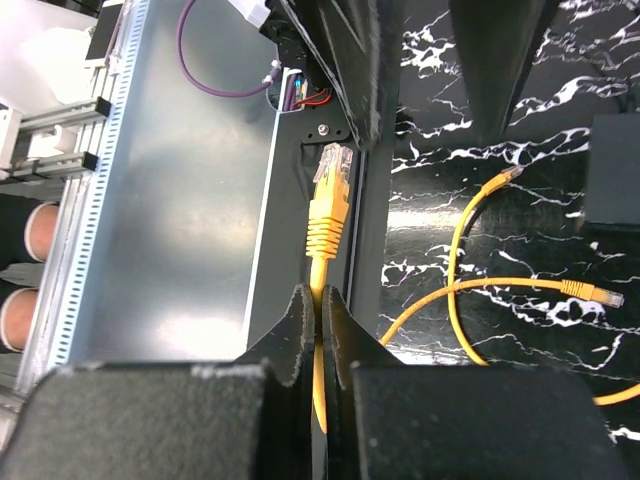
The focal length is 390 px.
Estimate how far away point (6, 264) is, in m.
0.821
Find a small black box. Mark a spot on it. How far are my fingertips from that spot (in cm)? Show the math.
Where the fingertips would meet: at (319, 295), depth ≈ 14.9 cm
Small black box: at (612, 202), depth ≈ 33.1 cm
Ahead = object depth - fingertip depth = 33.1 - 14.9 = 18.2 cm
Right of the fingertips ≈ 24.8 cm
Down from the fingertips ≈ -5.5 cm
Distance = √(ahead² + right² + down²) = √(18.2² + 24.8² + (-5.5)²) = 31.2 cm
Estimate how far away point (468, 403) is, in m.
0.032
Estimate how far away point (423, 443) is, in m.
0.030
